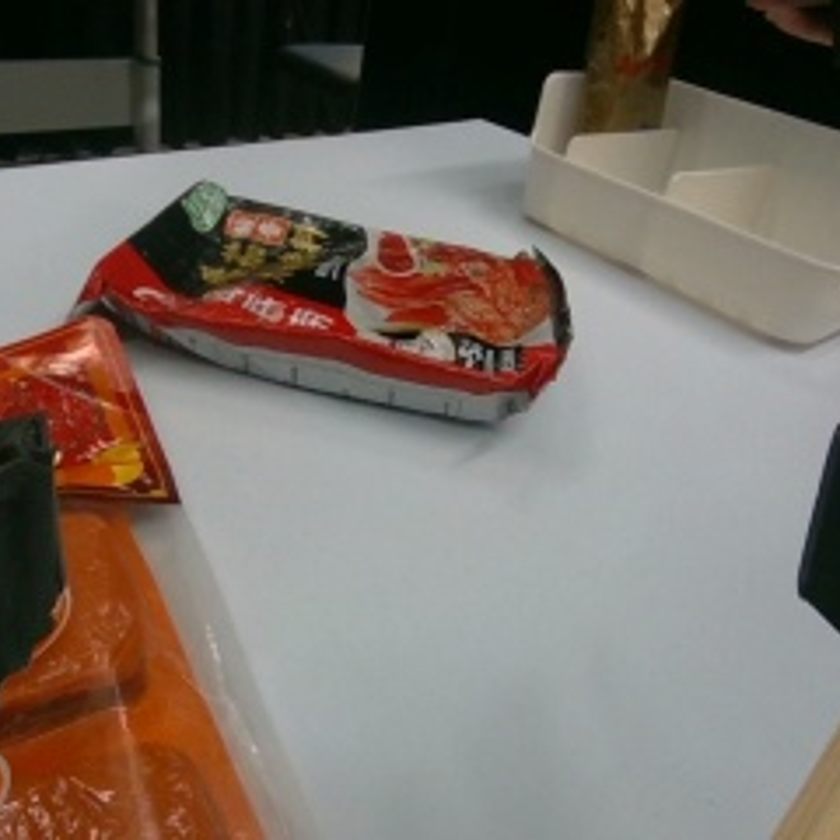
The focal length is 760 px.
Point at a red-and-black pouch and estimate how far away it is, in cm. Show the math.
Pixel: (355, 299)
Opposite edges: (108, 254), (564, 350)
Apparent size = sqrt((564 - 108)^2 + (350 - 254)^2) = 466 px
Physical size ≈ 19.3 cm
Depth = focal length * physical size / apparent size = 760 * 19.3 / 466 = 31.5 cm
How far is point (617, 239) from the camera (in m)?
0.471
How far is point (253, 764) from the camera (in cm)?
17.9
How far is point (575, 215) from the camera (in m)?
0.489
